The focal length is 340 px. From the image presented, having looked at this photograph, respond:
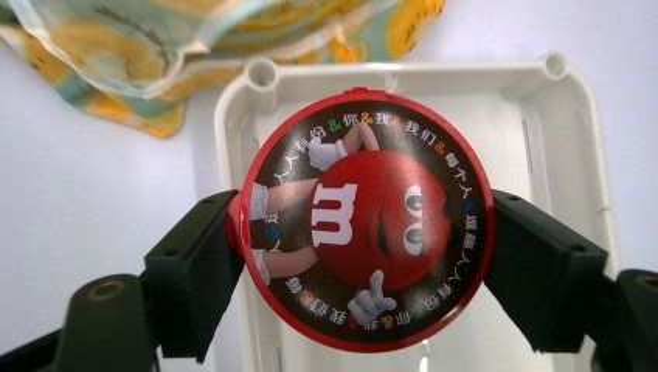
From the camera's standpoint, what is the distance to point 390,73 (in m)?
0.173

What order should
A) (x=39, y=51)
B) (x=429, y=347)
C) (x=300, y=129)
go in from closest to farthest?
(x=300, y=129)
(x=39, y=51)
(x=429, y=347)

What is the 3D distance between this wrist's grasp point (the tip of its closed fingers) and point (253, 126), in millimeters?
103

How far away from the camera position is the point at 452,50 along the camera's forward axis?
219 millimetres

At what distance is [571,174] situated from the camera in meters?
0.202

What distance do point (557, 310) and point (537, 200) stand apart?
0.176m

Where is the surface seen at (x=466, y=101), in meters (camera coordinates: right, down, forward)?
(0.089, -0.055, 0.214)

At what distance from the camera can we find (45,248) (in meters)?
0.172

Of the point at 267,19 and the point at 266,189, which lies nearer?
the point at 266,189

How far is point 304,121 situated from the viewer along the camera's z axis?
79 mm

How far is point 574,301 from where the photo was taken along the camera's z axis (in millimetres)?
67

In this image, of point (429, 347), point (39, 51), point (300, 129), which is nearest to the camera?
point (300, 129)

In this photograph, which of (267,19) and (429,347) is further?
(429,347)

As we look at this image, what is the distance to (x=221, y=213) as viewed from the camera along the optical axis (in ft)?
0.277

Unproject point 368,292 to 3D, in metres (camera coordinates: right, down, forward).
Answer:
(0.010, 0.025, 0.080)

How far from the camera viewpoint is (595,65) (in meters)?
0.239

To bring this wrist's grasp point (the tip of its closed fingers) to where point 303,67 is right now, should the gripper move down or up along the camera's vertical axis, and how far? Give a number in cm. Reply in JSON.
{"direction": "up", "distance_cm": 6.6}

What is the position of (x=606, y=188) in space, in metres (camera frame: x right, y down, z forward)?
(0.154, 0.001, 0.185)

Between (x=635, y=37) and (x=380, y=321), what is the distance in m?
0.305

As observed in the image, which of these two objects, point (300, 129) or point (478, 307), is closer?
point (300, 129)

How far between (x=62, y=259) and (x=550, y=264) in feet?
0.696

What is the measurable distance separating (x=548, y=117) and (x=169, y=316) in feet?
0.772

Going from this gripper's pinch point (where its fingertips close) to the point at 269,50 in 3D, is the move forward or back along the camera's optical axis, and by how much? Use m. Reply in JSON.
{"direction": "forward", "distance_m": 0.053}

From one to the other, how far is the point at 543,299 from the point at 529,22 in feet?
0.759

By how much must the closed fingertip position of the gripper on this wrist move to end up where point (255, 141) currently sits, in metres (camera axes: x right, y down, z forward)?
(-0.050, -0.034, 0.080)

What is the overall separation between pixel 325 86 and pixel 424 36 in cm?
8.6

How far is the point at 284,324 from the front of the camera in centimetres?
18.9
